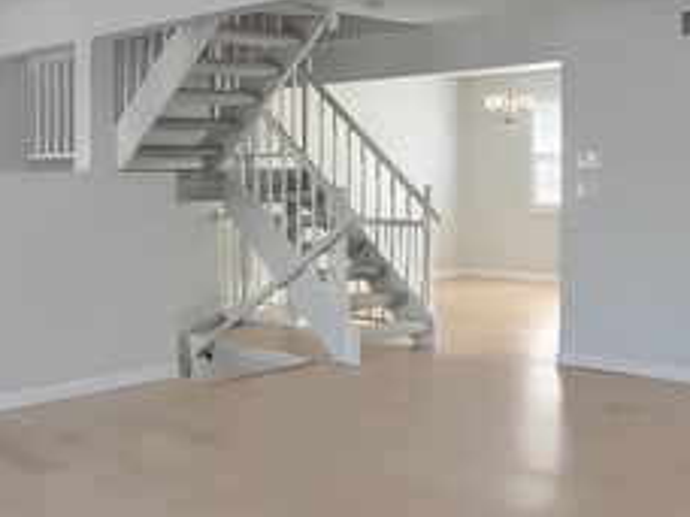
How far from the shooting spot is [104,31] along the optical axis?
238 inches

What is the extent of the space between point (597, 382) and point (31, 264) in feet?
11.6

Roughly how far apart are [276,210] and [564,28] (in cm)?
266

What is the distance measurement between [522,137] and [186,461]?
27.4 feet

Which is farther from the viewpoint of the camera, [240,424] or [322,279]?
[322,279]

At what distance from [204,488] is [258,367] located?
2.95m

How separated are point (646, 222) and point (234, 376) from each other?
9.39 feet

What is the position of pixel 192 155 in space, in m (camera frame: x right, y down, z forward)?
(-1.16, -0.79, 7.34)

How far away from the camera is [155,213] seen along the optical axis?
21.0 ft

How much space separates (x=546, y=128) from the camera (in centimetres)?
1189

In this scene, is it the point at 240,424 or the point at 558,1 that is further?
the point at 558,1

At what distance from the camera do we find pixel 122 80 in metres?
6.91

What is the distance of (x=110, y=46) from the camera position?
6261mm

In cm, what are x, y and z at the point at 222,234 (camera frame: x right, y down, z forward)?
(-112, -24, 897)

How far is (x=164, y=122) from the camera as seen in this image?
22.2 feet

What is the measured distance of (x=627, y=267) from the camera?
6.48 meters

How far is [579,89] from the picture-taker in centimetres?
656

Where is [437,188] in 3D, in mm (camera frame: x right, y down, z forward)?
(1139, -899, 12257)

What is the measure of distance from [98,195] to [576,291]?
3220mm

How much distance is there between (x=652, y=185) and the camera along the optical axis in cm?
631
